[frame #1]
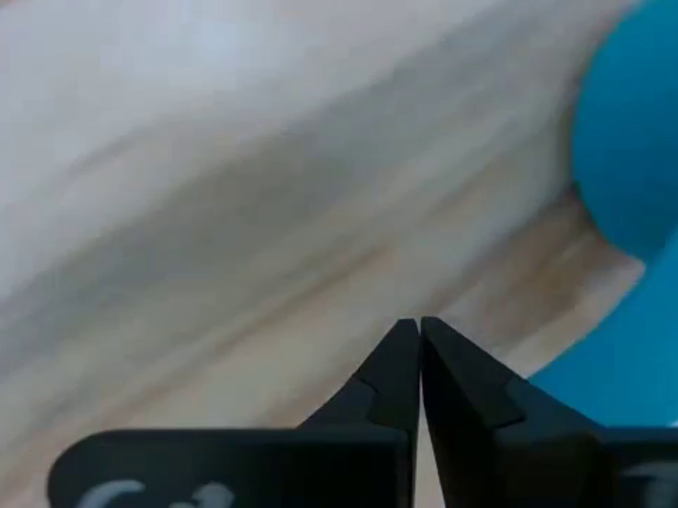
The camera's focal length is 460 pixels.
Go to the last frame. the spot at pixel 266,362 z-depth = 11.5 cm
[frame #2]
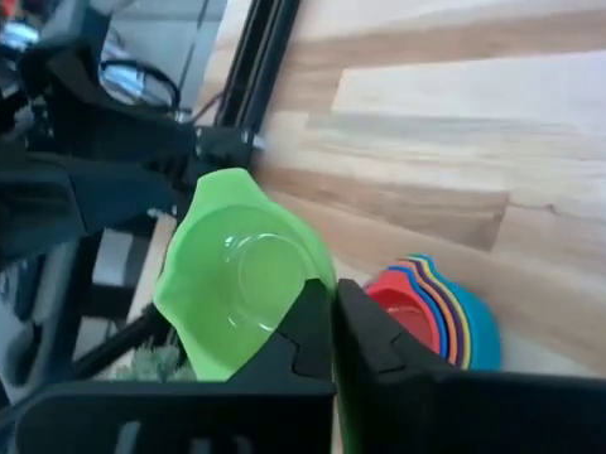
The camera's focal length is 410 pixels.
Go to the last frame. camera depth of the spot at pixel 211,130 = 49.2 cm
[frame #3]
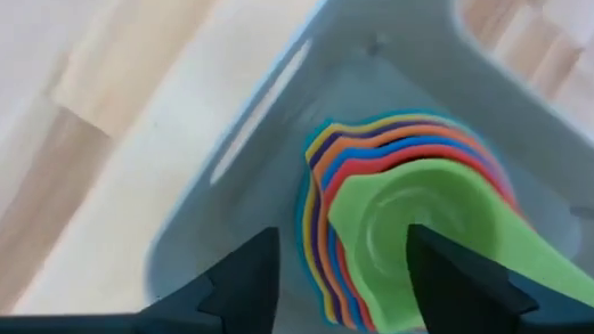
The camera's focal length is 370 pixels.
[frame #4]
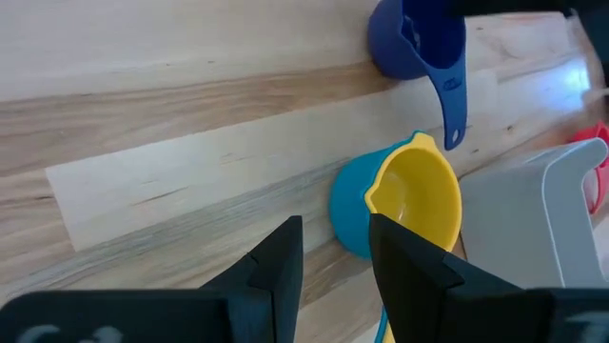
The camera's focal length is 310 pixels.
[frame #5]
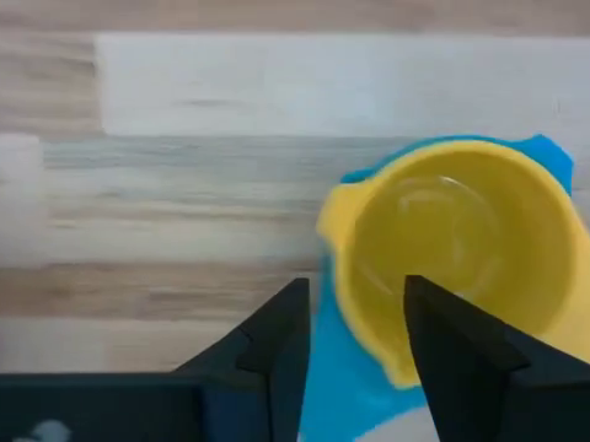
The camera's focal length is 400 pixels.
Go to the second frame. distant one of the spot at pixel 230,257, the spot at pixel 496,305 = the spot at pixel 496,305
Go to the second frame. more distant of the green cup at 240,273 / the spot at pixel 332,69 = the spot at pixel 332,69
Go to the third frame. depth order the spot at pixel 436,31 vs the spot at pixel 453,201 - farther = the spot at pixel 436,31
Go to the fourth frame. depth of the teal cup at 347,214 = 20.5 cm
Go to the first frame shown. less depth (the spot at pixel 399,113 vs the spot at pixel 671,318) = the spot at pixel 671,318
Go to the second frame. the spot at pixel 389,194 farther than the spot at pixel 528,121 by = 6.3 cm
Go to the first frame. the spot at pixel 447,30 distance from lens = 10.6 cm
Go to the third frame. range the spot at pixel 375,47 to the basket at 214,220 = 11.6 cm
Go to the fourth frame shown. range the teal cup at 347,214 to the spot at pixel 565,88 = 44.8 cm
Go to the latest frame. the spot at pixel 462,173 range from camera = 15.3 cm
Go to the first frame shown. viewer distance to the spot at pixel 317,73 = 10.2 cm
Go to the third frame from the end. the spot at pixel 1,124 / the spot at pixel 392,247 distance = 18.0 cm
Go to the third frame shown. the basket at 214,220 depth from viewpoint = 18.0 cm
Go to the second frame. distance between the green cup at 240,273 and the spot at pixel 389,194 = 22.2 cm
